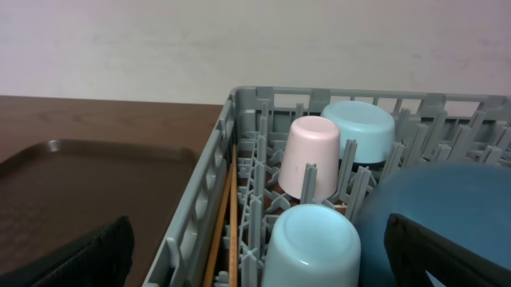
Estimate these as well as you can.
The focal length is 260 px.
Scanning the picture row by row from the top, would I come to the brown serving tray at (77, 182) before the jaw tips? Yes.
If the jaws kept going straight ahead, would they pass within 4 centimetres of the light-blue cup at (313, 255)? no
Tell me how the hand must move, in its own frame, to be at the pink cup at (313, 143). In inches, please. In the end effector's own frame, reaching the pink cup at (313, 143) takes a move of 2.5 inches right, 1.9 inches down and 7.3 inches forward.
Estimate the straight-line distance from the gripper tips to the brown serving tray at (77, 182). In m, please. About 0.376 metres.
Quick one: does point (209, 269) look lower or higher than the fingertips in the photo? Point (209, 269) is lower in the photo.
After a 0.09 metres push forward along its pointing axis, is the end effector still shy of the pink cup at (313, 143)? yes
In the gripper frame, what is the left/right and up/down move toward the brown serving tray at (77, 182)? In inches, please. The gripper should go 10.1 inches left and 5.4 inches down.
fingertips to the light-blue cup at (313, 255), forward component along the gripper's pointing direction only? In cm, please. Estimated 4.0 centimetres.
